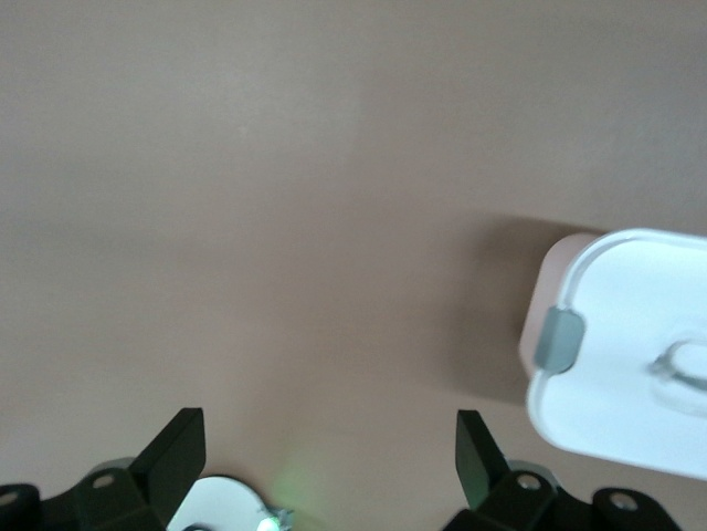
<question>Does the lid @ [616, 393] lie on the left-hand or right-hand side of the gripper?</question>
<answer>The lid @ [616, 393]? right.</answer>
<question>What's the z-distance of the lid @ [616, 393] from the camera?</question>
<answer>Estimated at 42.3 cm.</answer>
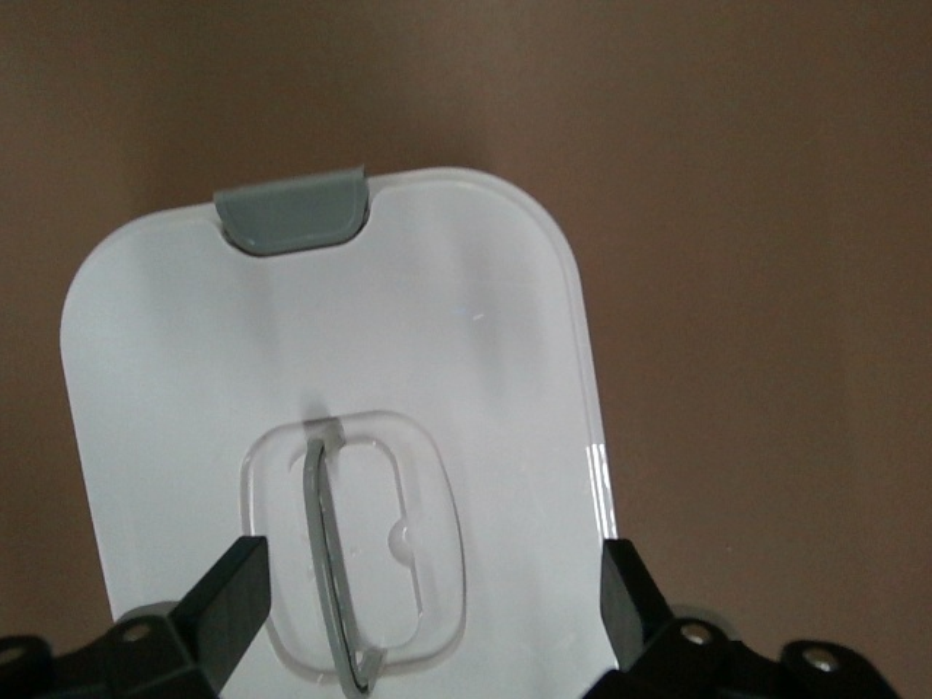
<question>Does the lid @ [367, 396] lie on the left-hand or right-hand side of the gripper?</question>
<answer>The lid? left.</answer>
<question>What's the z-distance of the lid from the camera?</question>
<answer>Estimated at 24.8 cm.</answer>
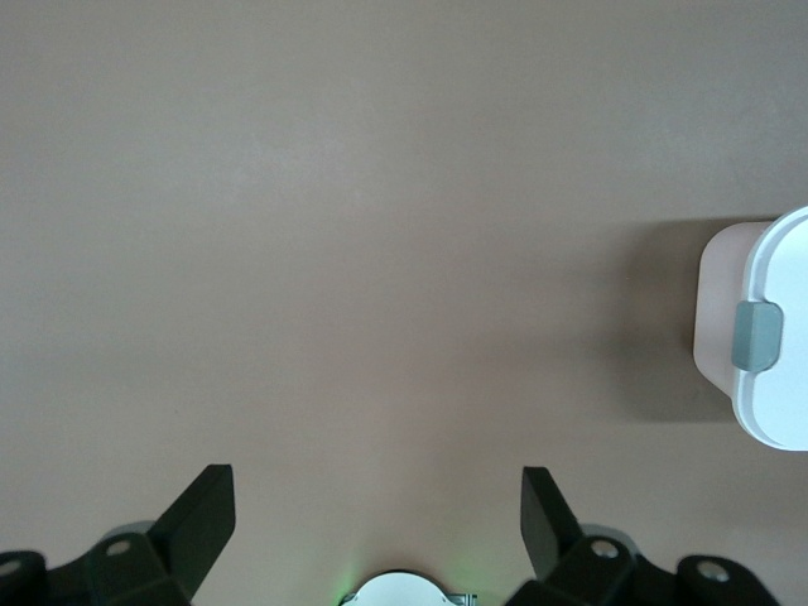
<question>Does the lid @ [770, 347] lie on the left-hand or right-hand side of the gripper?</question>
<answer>The lid @ [770, 347]? right.</answer>
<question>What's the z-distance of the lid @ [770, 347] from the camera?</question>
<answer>Estimated at 44.3 cm.</answer>
